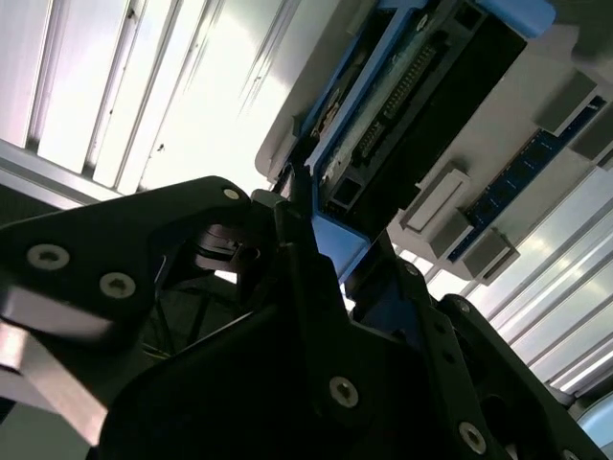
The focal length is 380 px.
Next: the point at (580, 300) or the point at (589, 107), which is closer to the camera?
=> The point at (589, 107)
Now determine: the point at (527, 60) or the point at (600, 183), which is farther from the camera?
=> The point at (600, 183)
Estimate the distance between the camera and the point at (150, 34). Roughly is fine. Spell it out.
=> Nine inches
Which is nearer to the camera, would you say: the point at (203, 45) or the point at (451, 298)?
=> The point at (451, 298)
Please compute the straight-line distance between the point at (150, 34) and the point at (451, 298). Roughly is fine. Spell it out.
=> Nine inches
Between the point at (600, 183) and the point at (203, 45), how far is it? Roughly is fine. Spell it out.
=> Twelve inches
